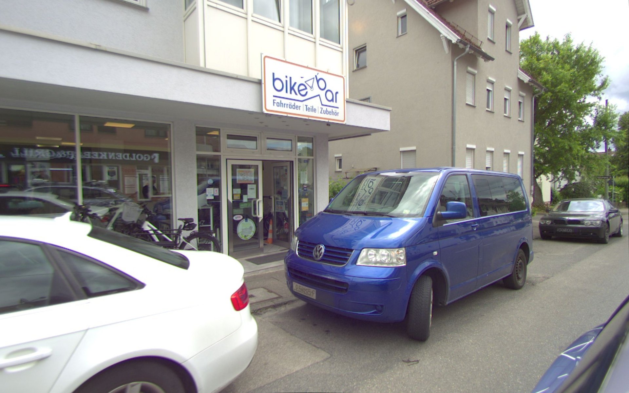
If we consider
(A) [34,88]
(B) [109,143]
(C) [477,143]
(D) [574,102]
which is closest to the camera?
(A) [34,88]

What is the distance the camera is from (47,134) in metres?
9.13

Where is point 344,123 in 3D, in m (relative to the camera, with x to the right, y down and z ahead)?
(0.72, -1.42, 6.94)

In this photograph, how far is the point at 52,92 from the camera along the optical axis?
4.29 m

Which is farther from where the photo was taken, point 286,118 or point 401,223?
point 286,118

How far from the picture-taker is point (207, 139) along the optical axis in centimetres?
1073

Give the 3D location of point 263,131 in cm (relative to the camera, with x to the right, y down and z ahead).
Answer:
(-106, -132, 733)

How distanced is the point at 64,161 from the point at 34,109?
55.0 feet

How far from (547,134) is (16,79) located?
3299 centimetres

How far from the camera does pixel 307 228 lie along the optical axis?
161 inches

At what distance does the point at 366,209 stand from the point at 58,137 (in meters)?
10.1

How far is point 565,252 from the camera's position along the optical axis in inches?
343

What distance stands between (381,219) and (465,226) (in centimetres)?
117

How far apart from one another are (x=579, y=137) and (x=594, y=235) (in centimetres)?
2291

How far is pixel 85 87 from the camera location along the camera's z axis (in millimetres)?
3990

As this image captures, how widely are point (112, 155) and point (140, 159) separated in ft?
2.65

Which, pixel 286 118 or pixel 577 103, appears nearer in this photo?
pixel 286 118

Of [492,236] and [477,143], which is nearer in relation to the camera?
[492,236]

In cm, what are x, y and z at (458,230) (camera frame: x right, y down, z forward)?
(177, 43, 387)

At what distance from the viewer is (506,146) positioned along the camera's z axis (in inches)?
606

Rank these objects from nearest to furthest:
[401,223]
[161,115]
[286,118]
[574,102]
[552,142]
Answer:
1. [401,223]
2. [161,115]
3. [286,118]
4. [574,102]
5. [552,142]

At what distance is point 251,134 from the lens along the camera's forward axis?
7.21 m

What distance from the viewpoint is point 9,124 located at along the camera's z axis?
741cm
